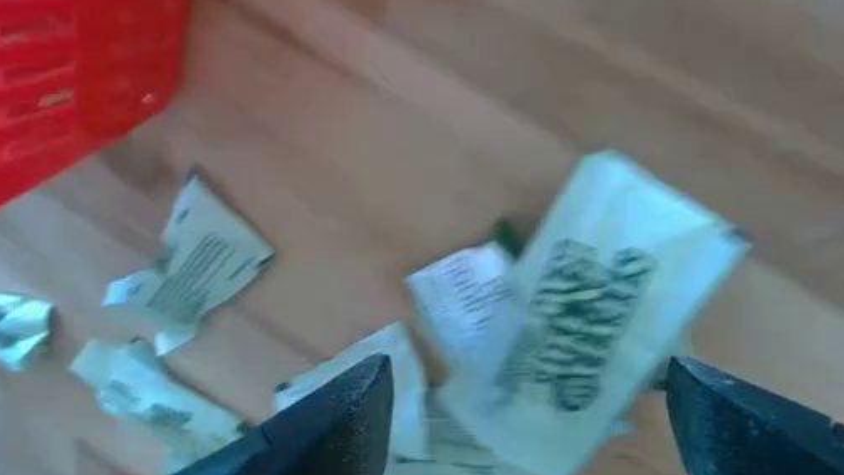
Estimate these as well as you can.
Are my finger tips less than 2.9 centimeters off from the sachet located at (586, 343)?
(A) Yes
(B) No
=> (A)
